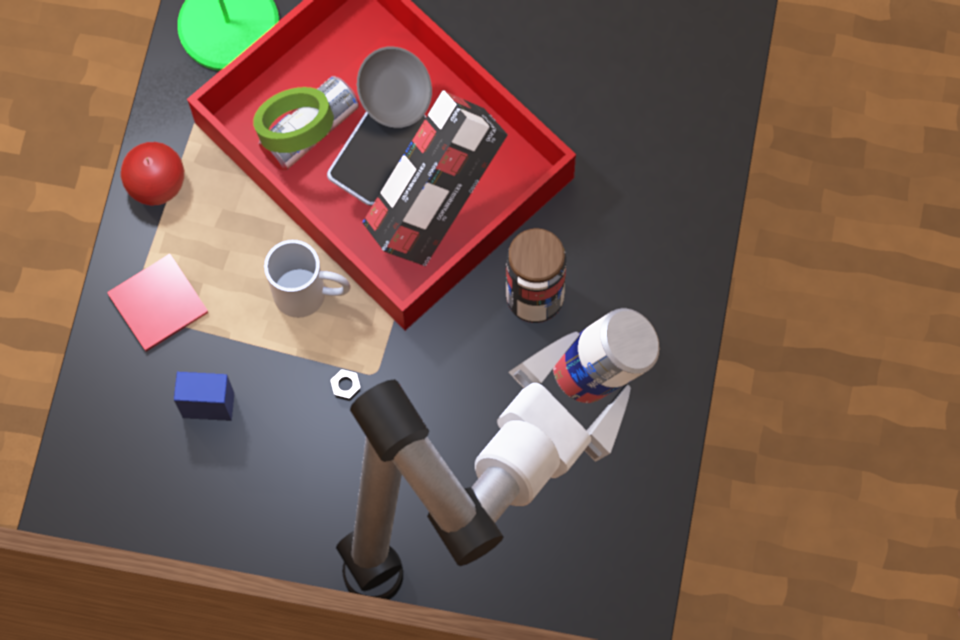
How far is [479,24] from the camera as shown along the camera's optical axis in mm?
2868

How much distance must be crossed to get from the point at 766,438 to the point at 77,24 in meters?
1.429

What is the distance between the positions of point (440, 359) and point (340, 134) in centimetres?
33.5

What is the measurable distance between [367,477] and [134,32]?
1.851 metres

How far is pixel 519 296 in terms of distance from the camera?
264.7 centimetres

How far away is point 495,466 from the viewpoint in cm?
223.3

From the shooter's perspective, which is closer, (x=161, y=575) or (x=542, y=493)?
(x=161, y=575)

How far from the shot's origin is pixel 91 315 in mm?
2737

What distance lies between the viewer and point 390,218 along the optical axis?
2.673m

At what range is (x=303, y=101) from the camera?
2.761m

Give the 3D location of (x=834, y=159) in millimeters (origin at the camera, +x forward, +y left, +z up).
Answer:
(3771, -618, 280)

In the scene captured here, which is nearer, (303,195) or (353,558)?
(353,558)

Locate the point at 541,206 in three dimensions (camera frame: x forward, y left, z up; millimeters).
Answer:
(2774, -79, 146)

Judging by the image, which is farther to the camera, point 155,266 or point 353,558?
point 155,266

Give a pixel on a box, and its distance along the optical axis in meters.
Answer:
(434,179), 2.637 meters

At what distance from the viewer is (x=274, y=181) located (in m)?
2.714

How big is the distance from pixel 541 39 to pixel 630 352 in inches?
26.97

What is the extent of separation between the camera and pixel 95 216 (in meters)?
3.753
